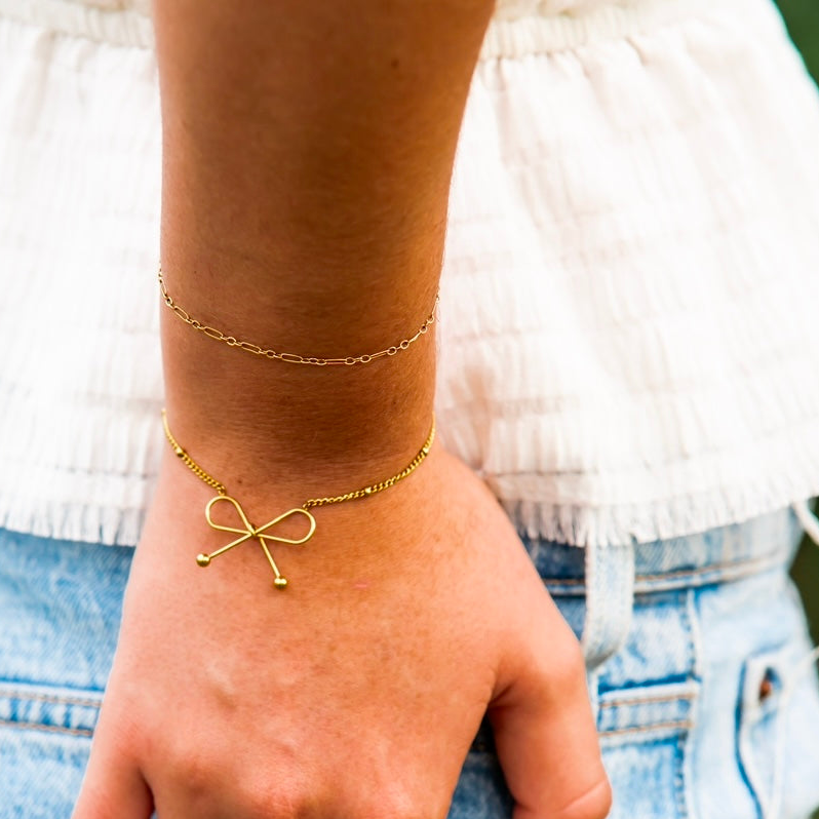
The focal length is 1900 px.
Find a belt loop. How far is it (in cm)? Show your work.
Pixel: (607, 601)
Opposite edges: (590, 677), (613, 546)
Apparent size = √((613 - 590)² + (677 - 546)²) = 133 px
Actual size ≈ 2.9 cm
Depth = focal length · actual size / apparent size = 1900 · 2.9 / 133 = 41.4 cm
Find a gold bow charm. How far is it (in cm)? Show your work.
Pixel: (255, 535)
Opposite edges: (206, 520), (308, 541)
Apparent size = √((308 - 206)² + (541 - 520)²) = 104 px
Actual size ≈ 2.1 cm
Depth = focal length · actual size / apparent size = 1900 · 2.1 / 104 = 38.4 cm
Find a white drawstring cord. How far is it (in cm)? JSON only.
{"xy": [781, 703], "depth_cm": 47.1}
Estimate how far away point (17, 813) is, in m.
0.415
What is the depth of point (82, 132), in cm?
41.9
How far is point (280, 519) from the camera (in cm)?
38.5
